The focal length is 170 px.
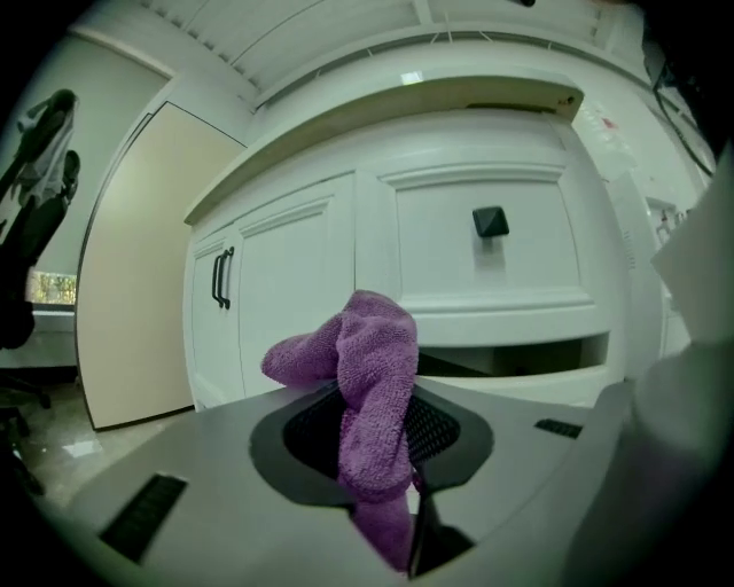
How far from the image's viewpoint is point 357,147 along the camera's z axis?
0.22 metres

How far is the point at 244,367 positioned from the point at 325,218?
0.31m

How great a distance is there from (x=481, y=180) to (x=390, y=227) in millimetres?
121

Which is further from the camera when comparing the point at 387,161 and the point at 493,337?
the point at 387,161

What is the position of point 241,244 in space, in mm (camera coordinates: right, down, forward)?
(-256, -98, 300)

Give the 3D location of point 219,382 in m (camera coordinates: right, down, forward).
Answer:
(-0.356, 0.216, 0.314)

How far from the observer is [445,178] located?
0.549 feet

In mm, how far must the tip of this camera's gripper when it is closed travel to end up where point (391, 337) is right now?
37

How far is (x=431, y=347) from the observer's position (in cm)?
16.9

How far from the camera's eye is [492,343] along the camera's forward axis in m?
0.14

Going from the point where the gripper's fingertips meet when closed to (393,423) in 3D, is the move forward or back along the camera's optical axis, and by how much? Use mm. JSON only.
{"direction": "back", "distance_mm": 41}

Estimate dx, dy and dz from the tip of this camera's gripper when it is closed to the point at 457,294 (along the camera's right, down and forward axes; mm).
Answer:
(84, -52, 56)

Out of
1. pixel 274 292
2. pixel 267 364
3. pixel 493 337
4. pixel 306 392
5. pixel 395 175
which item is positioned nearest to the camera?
pixel 306 392

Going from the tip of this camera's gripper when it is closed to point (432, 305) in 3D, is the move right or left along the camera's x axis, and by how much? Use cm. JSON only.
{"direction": "right", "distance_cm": 5.9}

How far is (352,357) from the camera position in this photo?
8.3 cm

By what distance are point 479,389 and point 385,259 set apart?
0.17 meters

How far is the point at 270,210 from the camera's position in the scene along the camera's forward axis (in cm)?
27.5

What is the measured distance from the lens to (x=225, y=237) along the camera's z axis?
32.8cm

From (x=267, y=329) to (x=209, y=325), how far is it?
232 millimetres

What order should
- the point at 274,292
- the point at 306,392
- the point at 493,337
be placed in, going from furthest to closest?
the point at 274,292 > the point at 493,337 > the point at 306,392

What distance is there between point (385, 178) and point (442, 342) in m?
0.20

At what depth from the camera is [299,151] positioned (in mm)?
257

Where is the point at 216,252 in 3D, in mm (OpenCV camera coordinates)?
(-371, -99, 340)

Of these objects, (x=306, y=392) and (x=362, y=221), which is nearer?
(x=306, y=392)

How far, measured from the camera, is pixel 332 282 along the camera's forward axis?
217mm

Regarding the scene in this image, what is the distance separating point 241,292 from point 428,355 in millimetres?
334

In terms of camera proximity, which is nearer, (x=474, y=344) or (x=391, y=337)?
(x=391, y=337)
